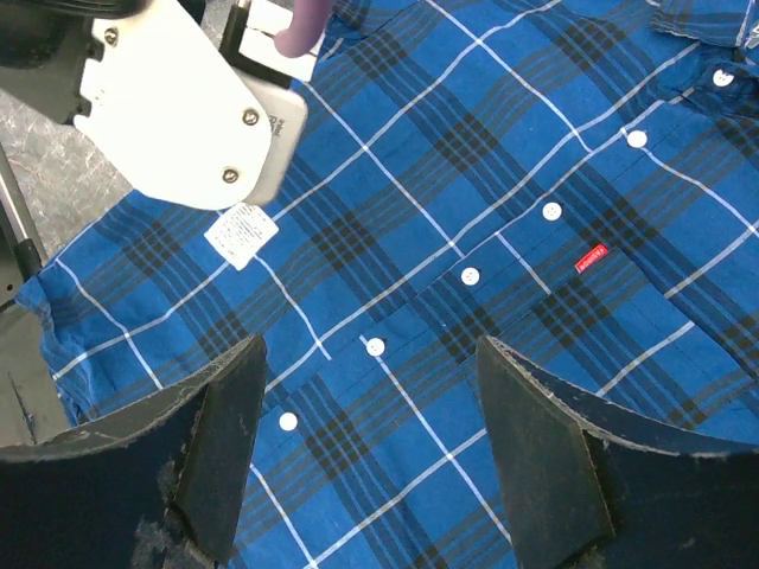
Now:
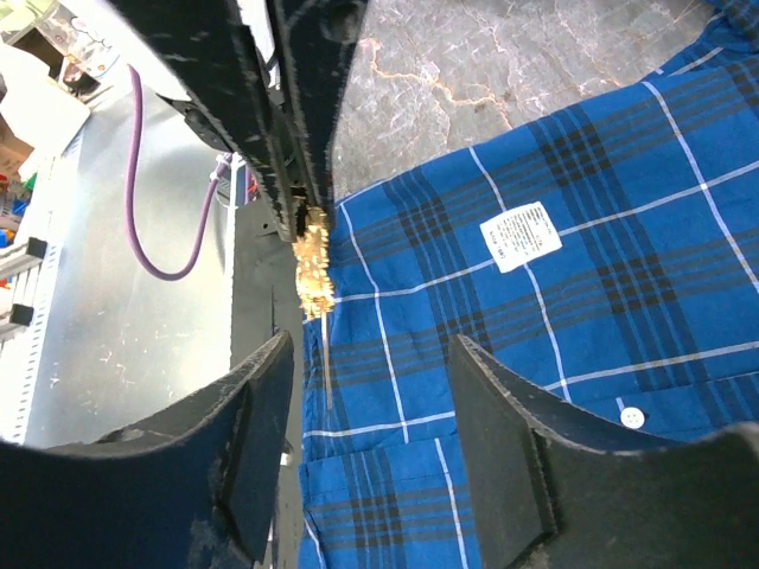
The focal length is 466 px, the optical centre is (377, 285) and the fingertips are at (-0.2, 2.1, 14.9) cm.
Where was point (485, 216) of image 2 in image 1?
[206, 225]
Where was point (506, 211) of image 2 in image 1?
[223, 214]
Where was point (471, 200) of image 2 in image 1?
[188, 215]
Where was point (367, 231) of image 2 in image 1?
[94, 278]
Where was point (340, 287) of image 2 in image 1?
[82, 342]
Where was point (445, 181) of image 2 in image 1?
[156, 205]
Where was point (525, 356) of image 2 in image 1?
[282, 334]
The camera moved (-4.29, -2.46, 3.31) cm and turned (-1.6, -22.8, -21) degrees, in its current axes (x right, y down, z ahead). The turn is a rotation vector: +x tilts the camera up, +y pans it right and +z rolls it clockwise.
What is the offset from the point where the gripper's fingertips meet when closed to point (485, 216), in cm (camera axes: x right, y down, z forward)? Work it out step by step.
In image 1: (206, 225)
Lens distortion: small
Without the rotation = (206, 225) rotated by (1.6, 22.8, 21) degrees = (427, 193)
Shift in x = 427 − 485 = -58 px
Pixels from centre = 427 − 377 = 50 px
Depth = (focal length × move right − pixels from centre × move ahead) ÷ shift = (466 × (-4.29) − 50 × 3.31) ÷ (-58) = (-1999.14 − 165.5) ÷ (-58) = -2164.64 ÷ (-58) = 37.3 cm
Right of the camera = (x − centre x) × depth ÷ focal length = (485 − 377) × 37.3 ÷ 466 = 8.6 cm
Down from the camera = (y − centre y) × depth ÷ focal length = (216 − 285) × 37.3 ÷ 466 = -5.5 cm
Offset = (right, down, depth) − fingertips = (8.6, -5.5, 37.3) − (-0.2, 2.1, 14.9) = (8.8, -7.6, 22.4) cm
Would closing now pinch that exact spot? no
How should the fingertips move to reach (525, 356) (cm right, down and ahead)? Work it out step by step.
In image 1: (282, 334)
Lens distortion: small
Without the rotation = (282, 334) rotated by (1.6, 22.8, 21) degrees = (457, 318)
Shift in x = 457 − 525 = -68 px
Pixels from centre = 457 − 377 = 80 px
Depth = (focal length × move right − pixels from centre × move ahead) ÷ shift = (466 × (-4.29) − 80 × 3.31) ÷ (-68) = (-1999.14 − 264.8) ÷ (-68) = -2263.94 ÷ (-68) = 33.3 cm
Right of the camera ≈ 10.7 cm
Down from the camera ≈ 5.1 cm
Offset = (right, down, depth) − fingertips = (10.7, 5.1, 33.3) − (-0.2, 2.1, 14.9) = (10.9, 3.0, 18.4) cm
Would closing now pinch that exact spot? no
